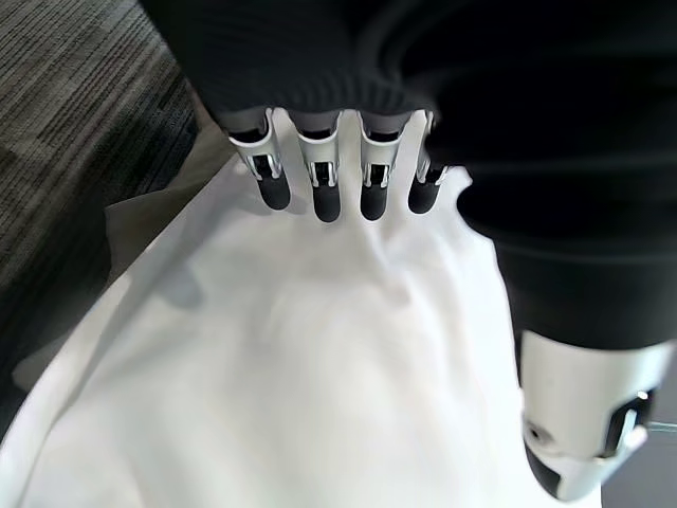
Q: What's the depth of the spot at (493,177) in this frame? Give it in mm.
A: ~56 millimeters
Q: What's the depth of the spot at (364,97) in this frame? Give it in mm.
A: ~64 millimeters
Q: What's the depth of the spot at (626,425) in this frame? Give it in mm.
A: ~63 millimeters
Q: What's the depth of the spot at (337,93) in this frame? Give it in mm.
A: ~64 millimeters
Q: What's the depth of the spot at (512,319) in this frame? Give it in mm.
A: ~71 millimeters
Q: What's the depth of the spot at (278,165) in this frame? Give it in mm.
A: ~141 millimeters
